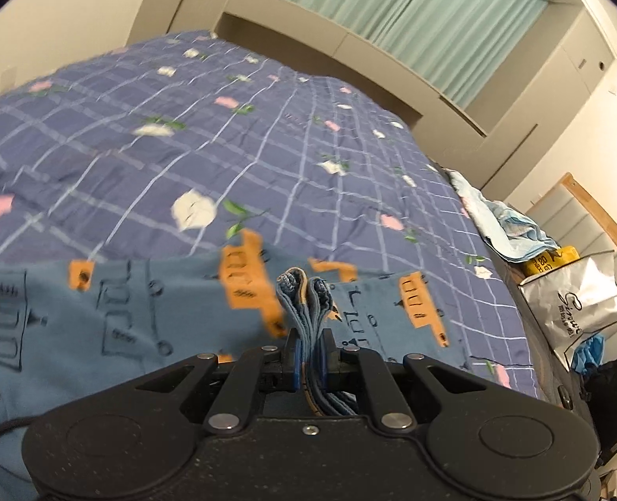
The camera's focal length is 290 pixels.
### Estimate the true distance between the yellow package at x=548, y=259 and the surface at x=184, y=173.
115.6 cm

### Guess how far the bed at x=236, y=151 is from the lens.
36.2 cm

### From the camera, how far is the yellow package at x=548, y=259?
82.3 cm

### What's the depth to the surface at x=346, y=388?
9.9 cm

